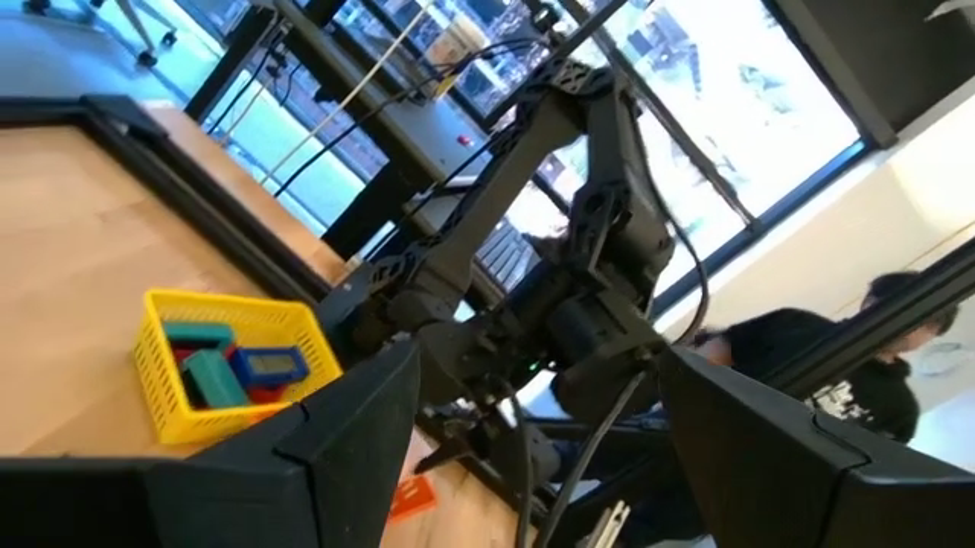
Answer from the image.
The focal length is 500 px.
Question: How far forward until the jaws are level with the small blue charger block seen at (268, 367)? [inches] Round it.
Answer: 11in

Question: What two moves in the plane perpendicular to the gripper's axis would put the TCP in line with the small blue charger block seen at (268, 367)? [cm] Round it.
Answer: left by 21cm, down by 17cm

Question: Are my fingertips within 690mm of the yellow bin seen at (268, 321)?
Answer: yes

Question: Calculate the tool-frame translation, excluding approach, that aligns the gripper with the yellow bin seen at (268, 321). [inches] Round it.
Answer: left by 9in, down by 6in

